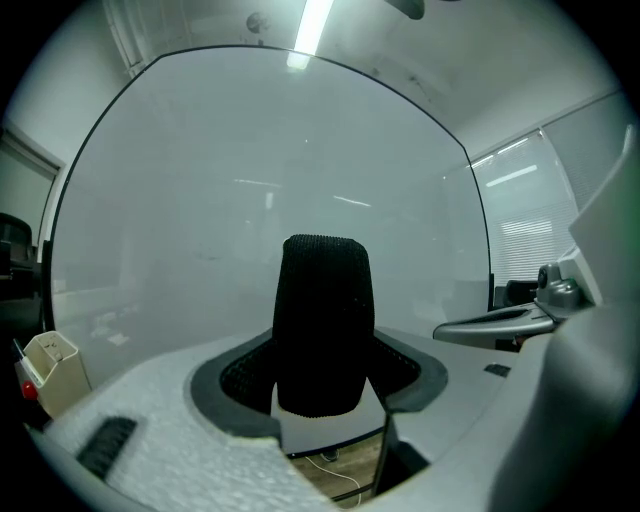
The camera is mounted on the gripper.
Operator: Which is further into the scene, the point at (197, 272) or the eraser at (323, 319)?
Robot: The point at (197, 272).
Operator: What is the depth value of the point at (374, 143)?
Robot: ~21.5 centimetres.
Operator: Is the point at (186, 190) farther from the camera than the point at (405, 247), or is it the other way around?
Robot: The point at (405, 247).
